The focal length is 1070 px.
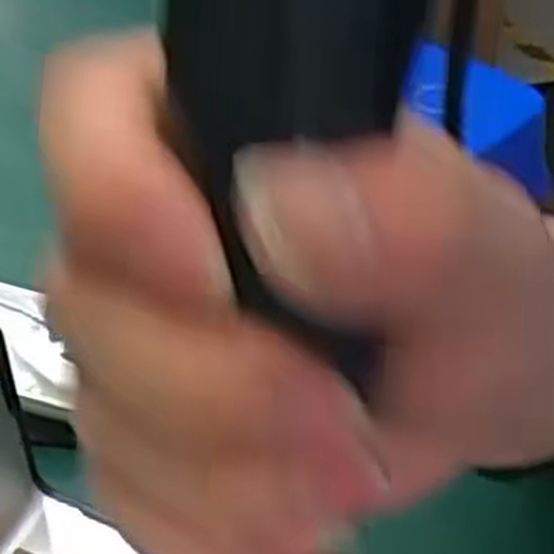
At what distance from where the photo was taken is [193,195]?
0.149 metres

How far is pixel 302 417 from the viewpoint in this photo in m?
0.159

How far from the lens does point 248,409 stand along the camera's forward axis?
15.7 centimetres

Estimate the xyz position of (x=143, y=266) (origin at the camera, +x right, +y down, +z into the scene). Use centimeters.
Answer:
(-1.9, -0.1, 15.2)

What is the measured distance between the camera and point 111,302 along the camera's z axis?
15.7 centimetres

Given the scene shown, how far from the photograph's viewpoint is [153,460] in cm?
16.6

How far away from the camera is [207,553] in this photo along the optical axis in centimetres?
17.5

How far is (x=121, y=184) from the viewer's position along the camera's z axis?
15.0 cm

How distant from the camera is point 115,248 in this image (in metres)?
0.154

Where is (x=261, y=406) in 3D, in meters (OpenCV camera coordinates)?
(-0.002, 0.019, 0.157)

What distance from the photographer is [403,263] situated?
5.53 inches

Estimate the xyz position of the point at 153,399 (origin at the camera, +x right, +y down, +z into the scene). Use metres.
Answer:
(-0.019, 0.018, 0.159)
